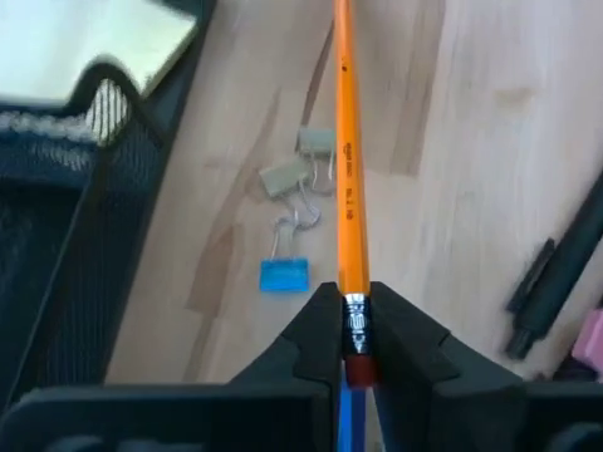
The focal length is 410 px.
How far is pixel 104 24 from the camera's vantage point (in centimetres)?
16.4

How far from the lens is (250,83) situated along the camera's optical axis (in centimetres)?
16.2

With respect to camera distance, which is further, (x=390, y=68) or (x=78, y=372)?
(x=390, y=68)

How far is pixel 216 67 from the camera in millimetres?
166

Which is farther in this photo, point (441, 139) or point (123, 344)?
point (441, 139)

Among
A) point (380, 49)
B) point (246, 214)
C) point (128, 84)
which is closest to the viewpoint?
point (128, 84)

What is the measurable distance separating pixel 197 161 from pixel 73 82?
0.057m

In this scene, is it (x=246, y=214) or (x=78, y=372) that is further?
(x=246, y=214)

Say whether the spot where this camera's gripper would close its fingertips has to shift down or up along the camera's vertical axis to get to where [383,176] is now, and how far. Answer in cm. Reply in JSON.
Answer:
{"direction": "up", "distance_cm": 3.8}

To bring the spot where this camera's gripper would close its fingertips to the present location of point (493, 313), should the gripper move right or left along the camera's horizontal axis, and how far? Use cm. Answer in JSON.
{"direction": "right", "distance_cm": 4.8}

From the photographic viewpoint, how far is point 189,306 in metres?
0.133

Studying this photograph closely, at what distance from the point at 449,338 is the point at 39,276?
129 millimetres

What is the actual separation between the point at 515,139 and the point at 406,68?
5.1cm

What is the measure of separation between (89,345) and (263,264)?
57 millimetres

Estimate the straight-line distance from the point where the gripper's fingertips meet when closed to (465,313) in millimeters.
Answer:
44

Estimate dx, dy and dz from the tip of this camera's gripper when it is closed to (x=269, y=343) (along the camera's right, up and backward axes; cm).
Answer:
(-2.4, -1.7, -1.9)

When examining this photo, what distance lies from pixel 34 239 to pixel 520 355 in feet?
0.531

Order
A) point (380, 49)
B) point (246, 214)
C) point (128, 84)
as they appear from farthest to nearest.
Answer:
point (380, 49) → point (246, 214) → point (128, 84)

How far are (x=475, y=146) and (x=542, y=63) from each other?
5.0cm

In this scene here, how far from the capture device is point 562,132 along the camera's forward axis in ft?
0.490

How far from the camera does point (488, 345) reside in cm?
12.5

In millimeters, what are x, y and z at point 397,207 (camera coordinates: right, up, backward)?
(34, 6, -142)

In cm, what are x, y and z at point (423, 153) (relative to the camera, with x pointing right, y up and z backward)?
(4.5, 2.7, -14.9)

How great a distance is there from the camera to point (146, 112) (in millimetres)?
128

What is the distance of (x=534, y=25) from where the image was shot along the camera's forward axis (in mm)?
167

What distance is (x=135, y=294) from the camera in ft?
0.444

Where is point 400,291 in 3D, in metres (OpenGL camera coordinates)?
(0.032, -0.022, -0.132)
